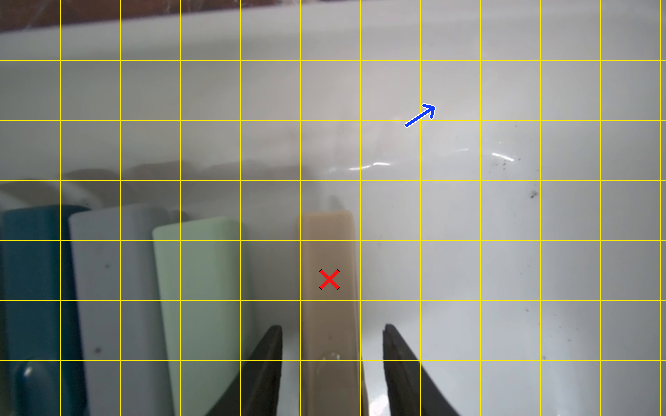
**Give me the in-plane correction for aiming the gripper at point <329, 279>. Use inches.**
Left: 0.0 inches / up: 1.1 inches

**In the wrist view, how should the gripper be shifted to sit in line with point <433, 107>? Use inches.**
Right: 2.0 inches / up: 3.0 inches

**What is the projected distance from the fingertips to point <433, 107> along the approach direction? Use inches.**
About 2.4 inches

